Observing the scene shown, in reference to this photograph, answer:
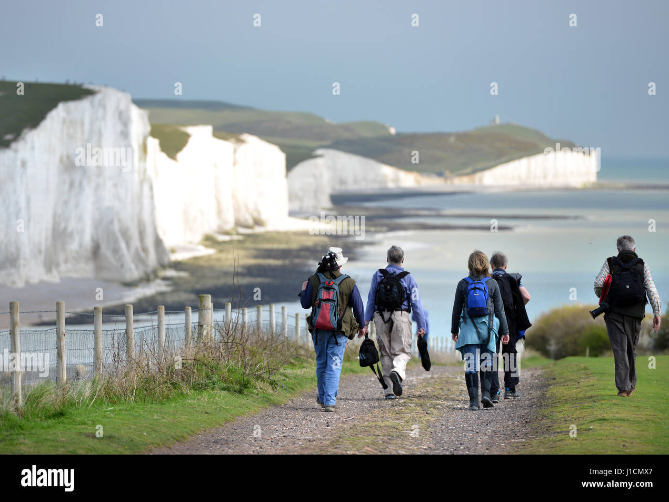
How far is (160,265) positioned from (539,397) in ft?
138

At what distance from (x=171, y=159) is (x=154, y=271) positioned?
17.9 m

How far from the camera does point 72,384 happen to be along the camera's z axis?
9610 millimetres

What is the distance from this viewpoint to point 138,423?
28.2 ft

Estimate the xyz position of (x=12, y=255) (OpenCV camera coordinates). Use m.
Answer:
(-16.03, 0.21, 41.17)

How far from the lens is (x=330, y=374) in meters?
10.2

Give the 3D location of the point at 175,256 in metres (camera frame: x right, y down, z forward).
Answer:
(-11.34, 0.41, 59.00)

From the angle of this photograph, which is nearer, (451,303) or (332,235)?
(451,303)

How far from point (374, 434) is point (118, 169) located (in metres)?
42.9

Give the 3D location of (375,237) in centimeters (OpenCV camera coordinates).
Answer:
(396, -132, 7974)

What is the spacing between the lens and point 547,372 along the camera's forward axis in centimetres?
1619

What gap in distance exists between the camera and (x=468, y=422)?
9418 mm

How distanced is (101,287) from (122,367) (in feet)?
114

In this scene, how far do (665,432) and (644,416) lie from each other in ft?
2.79

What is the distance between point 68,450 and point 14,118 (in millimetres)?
40111

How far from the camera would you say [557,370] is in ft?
52.4

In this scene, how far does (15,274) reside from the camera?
41.1 metres

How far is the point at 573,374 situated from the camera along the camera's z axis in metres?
14.2

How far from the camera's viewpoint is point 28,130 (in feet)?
141
